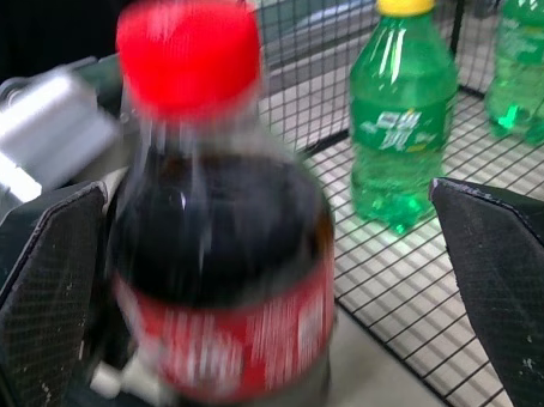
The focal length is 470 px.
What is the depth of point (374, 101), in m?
0.27
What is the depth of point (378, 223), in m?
0.32
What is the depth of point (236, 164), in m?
0.11
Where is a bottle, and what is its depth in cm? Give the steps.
Position in the image: (404, 79)
Edge pixels: (351, 102), (453, 102)
Size in pixels = 453 - 351 = 102 px
Actual size ≈ 5.6 cm
Distance from the camera = focal length × actual size / size in pixels = 470 × 5.6 / 102 = 25.8 cm
